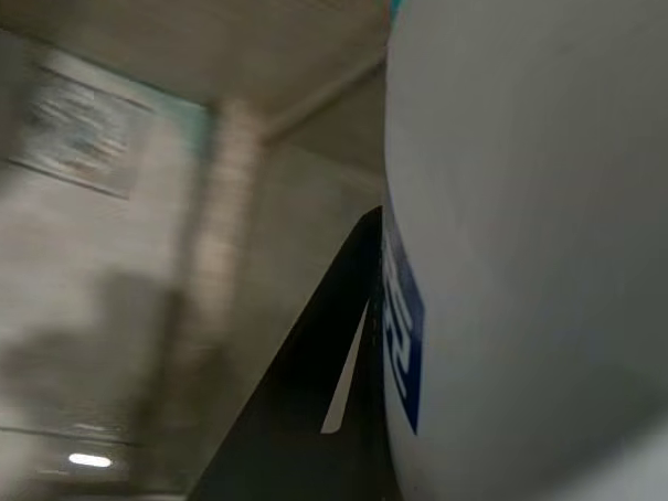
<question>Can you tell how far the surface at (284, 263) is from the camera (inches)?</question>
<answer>roughly 32.9 inches</answer>
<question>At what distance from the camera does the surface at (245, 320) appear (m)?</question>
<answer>roughly 0.791 meters</answer>
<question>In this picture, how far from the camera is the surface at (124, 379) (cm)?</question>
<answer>roughly 76.4 centimeters</answer>
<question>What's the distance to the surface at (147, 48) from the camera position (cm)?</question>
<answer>roughly 69.1 centimeters</answer>
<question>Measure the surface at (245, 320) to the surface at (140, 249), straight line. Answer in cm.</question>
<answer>roughly 13.2 centimeters</answer>
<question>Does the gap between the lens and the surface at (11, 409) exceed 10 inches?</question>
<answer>yep</answer>
